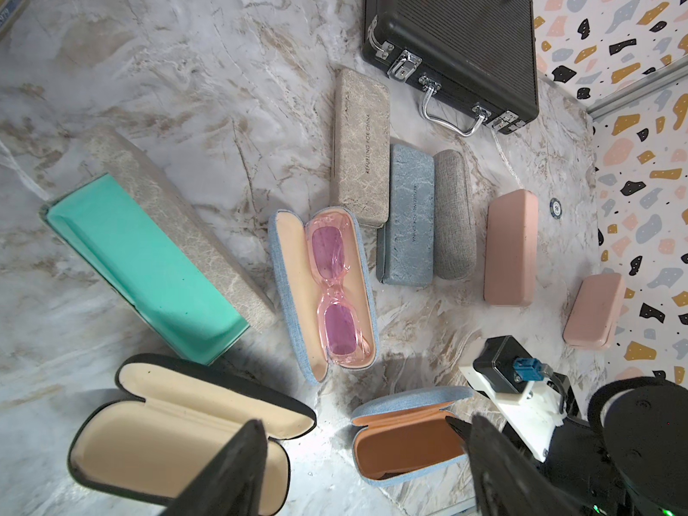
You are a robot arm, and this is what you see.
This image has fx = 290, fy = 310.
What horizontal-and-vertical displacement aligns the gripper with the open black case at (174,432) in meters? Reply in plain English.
Getting the TCP in line with the open black case at (174,432) takes 0.163 meters to the left and 0.139 meters down.

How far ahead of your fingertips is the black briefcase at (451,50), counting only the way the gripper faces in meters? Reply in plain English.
The along-axis distance from the fingertips to the black briefcase at (451,50) works out to 0.387 meters.

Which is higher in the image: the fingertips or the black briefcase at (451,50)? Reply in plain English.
In the image, the black briefcase at (451,50) appears higher than the fingertips.

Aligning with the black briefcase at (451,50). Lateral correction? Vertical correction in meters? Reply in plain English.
The horizontal and vertical correction to target the black briefcase at (451,50) is 0.108 meters to the right and 0.154 meters up.

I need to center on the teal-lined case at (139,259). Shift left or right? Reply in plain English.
Aligning the TCP with the teal-lined case at (139,259) requires a shift to the left.

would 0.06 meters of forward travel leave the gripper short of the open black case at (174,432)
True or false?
True

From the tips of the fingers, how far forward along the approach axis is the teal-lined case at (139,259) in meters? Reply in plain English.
The forward distance from the fingertips along the gripper's axis to the teal-lined case at (139,259) is 0.157 meters.

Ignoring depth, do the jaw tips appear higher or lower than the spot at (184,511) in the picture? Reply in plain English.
The jaw tips are higher in the picture.

